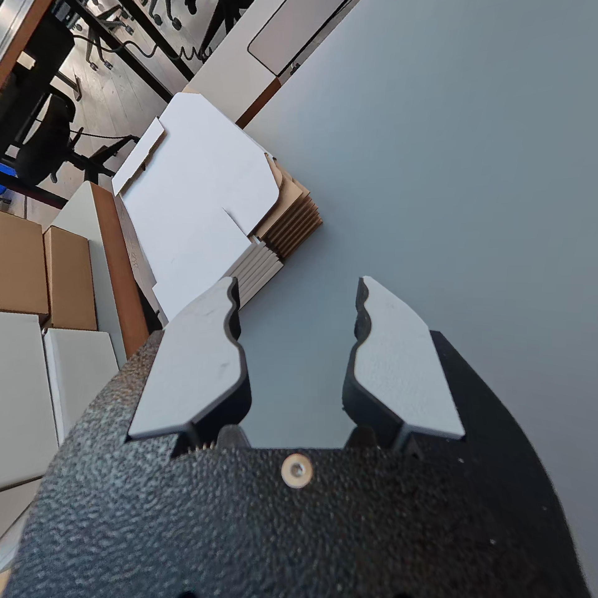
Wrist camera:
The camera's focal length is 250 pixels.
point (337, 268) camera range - 204 mm
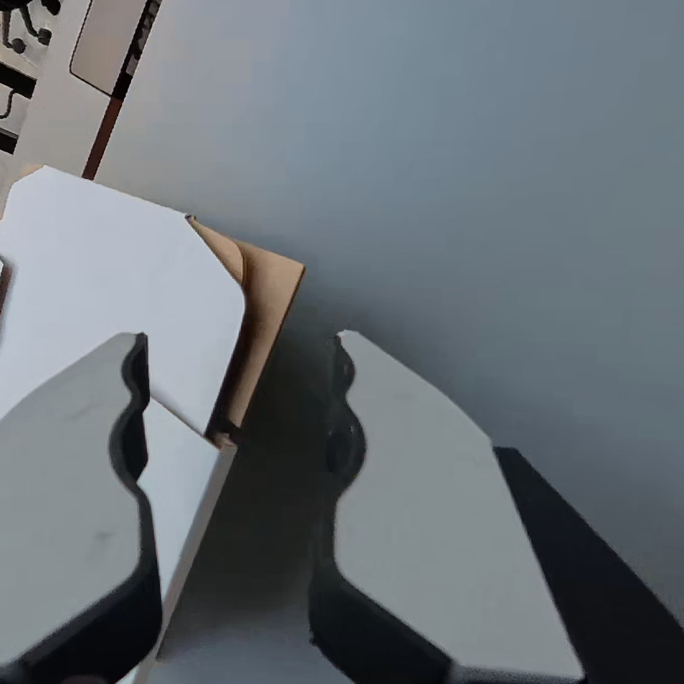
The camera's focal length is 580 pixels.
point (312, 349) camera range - 201 mm
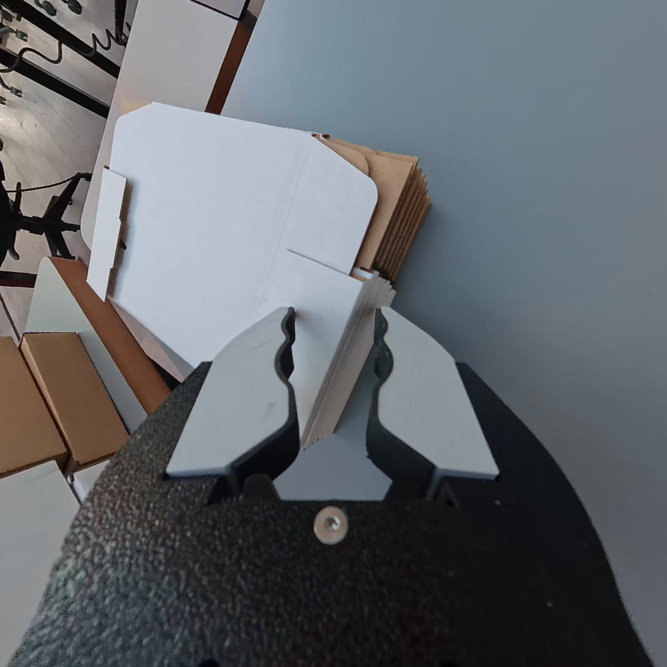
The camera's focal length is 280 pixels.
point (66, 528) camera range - 179 mm
